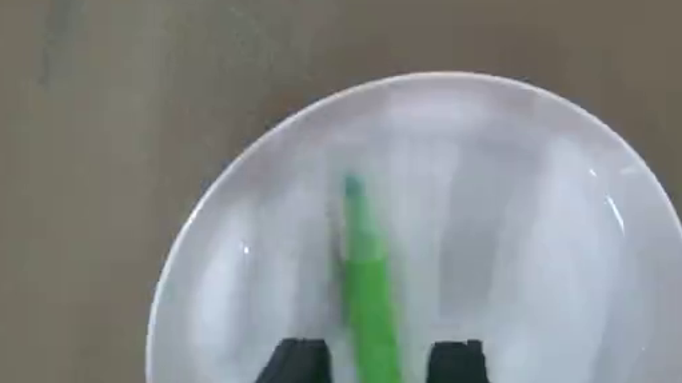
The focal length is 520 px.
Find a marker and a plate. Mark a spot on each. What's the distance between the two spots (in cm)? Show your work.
Marker: pixel (374, 332), depth ≈ 17.6 cm
Plate: pixel (583, 264), depth ≈ 18.4 cm
Offset across the image ≈ 7.7 cm
Depth offset = 18.4 - 17.6 = 0.8 cm
Distance = √(offset across the image² + depth offset²) = √(7.7² + 0.8²) = 7.7 cm
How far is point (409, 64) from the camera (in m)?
0.17
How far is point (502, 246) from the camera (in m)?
0.18
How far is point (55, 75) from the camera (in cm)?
15.3
